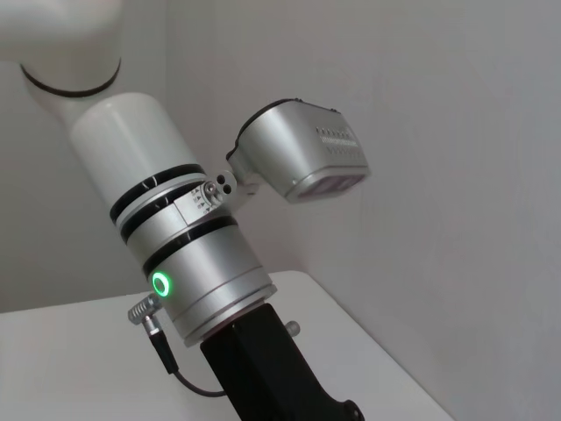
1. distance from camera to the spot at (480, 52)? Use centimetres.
Maybe 49.1 centimetres.
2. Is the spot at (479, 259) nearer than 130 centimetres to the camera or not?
yep
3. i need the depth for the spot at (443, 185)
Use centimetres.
Around 55.5 centimetres.
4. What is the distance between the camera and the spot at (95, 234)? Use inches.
55.7 inches or so.
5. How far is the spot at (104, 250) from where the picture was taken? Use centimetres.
Roughly 143.5 centimetres from the viewpoint.
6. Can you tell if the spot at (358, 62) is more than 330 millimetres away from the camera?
yep
